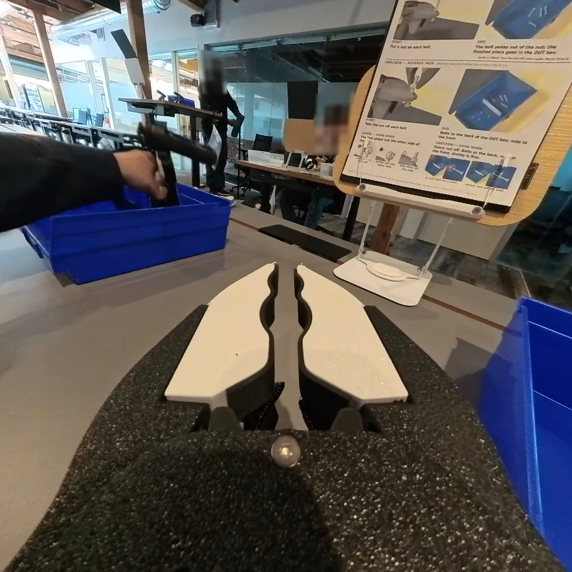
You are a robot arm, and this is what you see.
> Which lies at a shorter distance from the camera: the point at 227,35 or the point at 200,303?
the point at 200,303
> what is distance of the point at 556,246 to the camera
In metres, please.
around 3.092 m
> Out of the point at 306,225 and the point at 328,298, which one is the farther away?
the point at 306,225
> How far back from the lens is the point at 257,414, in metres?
around 0.219 m
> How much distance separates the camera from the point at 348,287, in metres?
around 0.457 m
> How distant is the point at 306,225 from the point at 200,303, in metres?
around 2.091 m
